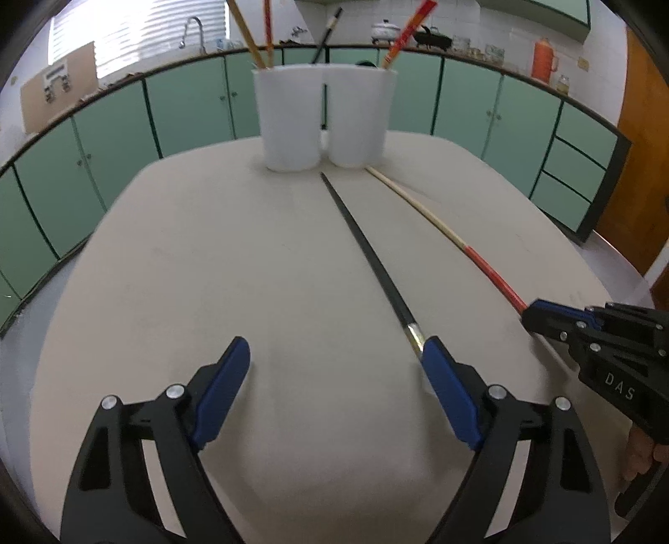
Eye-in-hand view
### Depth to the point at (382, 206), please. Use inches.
9in

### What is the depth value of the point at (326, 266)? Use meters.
0.18m

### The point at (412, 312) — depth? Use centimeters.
15cm

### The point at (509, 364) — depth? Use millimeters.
123mm

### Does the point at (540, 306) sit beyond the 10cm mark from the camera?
Yes

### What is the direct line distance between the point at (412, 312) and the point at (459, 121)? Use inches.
62in

